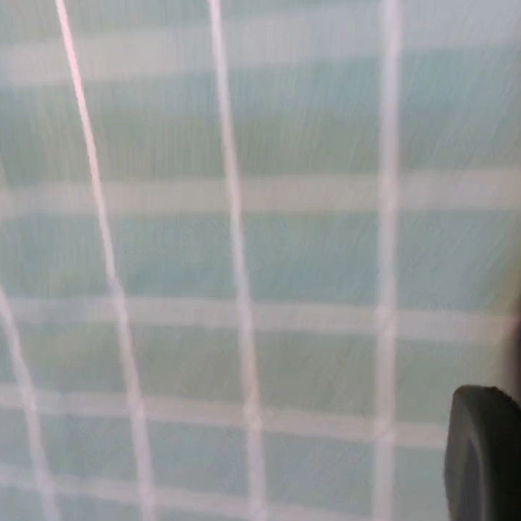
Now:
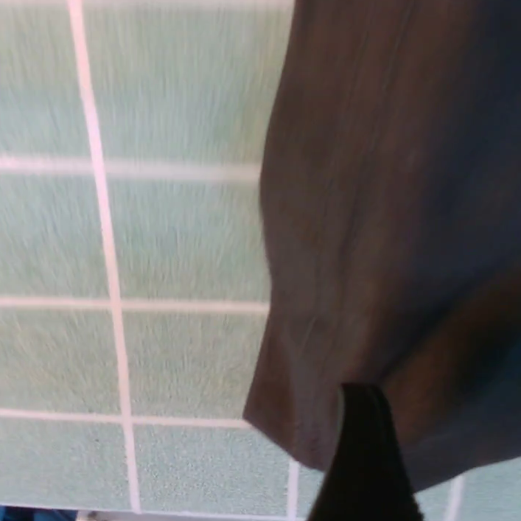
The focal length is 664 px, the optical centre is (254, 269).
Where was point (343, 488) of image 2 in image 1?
on the gripper
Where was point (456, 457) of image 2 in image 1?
out of view
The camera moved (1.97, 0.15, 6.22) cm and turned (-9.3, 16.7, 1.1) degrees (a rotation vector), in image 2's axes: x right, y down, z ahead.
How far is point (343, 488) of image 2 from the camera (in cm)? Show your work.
In image 1: it moves with the camera, so can't triangulate
Depth by eye ≈ 8.8 cm
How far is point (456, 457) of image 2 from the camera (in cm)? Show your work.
In image 1: out of view, so can't triangulate
Depth by eye ≈ 18.5 cm
